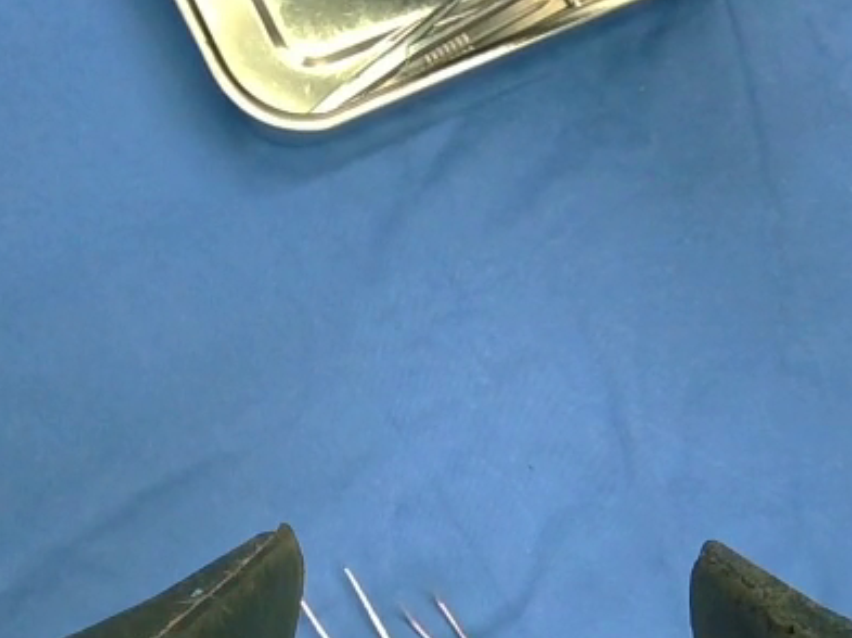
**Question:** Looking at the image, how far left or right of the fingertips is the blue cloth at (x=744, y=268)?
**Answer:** right by 0.107 m

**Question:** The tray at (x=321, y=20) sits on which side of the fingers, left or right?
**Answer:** left

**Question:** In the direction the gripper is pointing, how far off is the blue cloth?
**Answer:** 0.219 m

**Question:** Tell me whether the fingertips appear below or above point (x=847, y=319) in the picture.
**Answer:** below

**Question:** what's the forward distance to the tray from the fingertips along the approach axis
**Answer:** 0.245 m

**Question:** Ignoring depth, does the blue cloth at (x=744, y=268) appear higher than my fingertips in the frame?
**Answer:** yes

